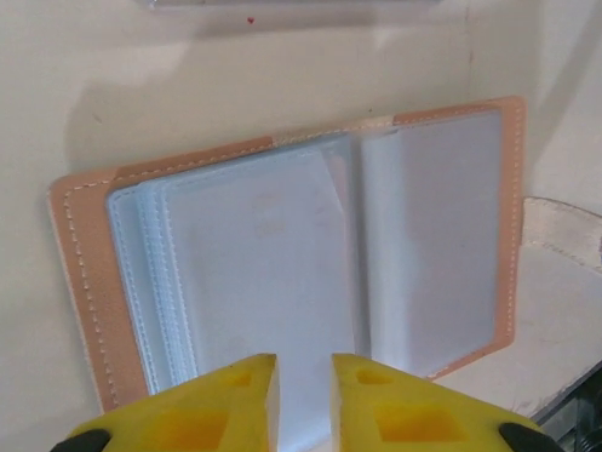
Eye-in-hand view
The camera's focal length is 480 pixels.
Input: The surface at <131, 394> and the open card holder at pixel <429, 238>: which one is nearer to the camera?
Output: surface at <131, 394>
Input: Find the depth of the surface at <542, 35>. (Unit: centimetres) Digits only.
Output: 19.4
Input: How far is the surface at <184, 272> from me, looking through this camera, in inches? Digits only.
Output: 4.6
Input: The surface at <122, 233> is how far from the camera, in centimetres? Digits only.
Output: 11.1
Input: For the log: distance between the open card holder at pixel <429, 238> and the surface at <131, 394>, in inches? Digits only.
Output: 4.1
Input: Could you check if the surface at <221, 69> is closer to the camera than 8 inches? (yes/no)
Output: yes
